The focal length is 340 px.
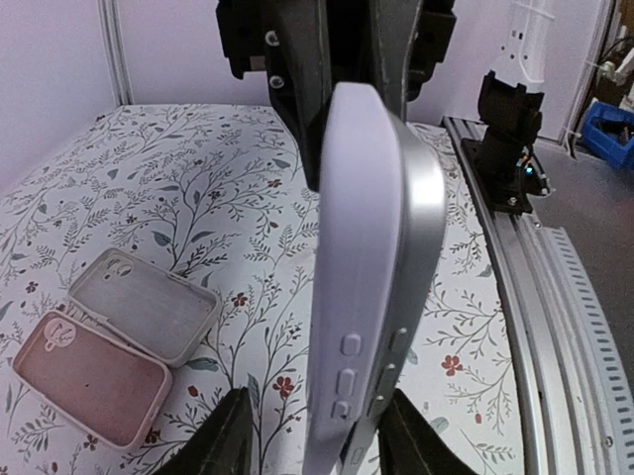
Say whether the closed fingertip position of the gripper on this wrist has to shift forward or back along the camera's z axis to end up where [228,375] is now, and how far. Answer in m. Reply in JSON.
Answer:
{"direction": "forward", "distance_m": 0.135}

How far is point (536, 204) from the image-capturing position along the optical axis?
1.342ft

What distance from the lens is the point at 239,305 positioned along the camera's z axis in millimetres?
279

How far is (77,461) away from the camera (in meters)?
0.160

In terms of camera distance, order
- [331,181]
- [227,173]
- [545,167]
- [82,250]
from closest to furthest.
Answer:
[331,181] → [82,250] → [227,173] → [545,167]

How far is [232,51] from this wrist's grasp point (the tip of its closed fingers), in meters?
0.142

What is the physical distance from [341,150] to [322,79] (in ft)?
0.154

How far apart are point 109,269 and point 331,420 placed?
1.012 ft

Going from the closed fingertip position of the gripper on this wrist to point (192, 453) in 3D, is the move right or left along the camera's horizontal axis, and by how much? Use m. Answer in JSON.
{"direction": "left", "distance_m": 0.026}

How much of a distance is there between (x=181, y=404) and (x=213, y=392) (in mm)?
25

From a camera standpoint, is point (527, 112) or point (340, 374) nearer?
point (340, 374)

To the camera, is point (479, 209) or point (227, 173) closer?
point (479, 209)

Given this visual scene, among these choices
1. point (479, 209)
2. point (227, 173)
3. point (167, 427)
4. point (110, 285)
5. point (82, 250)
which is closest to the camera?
point (167, 427)

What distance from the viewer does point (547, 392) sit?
21.1 cm

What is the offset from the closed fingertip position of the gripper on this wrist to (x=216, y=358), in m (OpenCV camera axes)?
(-0.075, 0.044, 0.145)

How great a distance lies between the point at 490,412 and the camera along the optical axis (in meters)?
0.205

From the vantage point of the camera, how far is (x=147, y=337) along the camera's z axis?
24.4 cm

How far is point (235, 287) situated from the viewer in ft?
0.957

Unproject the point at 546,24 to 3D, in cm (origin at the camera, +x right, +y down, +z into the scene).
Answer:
(27.5, -24.7, 28.1)

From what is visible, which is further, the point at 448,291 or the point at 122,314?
the point at 448,291

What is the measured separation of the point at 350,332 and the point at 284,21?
0.294 feet

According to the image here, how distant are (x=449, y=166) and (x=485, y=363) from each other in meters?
0.318

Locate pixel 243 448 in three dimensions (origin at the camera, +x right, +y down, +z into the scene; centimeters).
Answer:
(-2.0, 6.2, 8.2)

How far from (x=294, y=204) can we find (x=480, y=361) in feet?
0.838

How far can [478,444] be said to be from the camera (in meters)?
0.187

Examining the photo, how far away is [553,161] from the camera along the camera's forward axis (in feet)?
1.708

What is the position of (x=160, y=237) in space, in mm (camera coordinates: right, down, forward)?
(-163, 4, 336)
